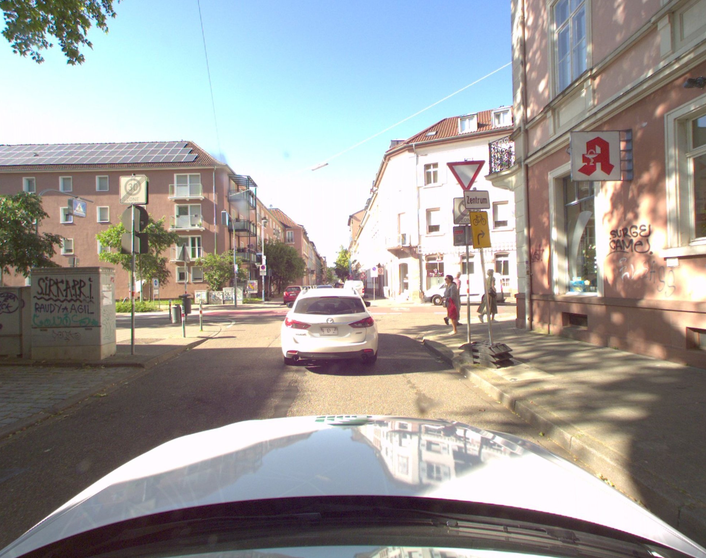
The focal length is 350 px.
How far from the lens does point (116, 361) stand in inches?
261

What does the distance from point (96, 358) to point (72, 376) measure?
1.00 meters

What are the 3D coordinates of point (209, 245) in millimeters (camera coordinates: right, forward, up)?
(-12988, 31178, 2948)

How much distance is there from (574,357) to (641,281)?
161 centimetres

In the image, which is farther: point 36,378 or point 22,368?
point 22,368

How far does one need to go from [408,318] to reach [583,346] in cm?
799

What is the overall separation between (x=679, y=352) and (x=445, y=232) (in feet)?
74.0

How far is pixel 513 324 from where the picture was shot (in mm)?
10219

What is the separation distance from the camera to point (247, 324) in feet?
42.0

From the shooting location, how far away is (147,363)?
266 inches

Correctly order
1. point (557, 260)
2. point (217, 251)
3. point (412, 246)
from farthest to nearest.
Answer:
point (217, 251) > point (412, 246) > point (557, 260)

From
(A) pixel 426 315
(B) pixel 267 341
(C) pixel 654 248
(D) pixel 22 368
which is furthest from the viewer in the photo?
(A) pixel 426 315

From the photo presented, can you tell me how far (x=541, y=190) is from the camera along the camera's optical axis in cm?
859

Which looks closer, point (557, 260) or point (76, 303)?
point (76, 303)

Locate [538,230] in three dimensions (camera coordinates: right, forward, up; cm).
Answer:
(451, 879, 118)

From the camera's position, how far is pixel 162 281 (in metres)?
27.8

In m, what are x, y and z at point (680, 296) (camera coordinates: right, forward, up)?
(4.72, 5.29, -0.25)

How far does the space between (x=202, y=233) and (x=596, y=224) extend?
30.6m

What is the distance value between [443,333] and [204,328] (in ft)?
25.7

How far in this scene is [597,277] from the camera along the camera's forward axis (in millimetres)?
6871

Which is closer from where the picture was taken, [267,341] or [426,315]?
[267,341]

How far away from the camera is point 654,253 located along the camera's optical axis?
18.6 feet

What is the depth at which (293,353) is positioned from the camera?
5901 mm
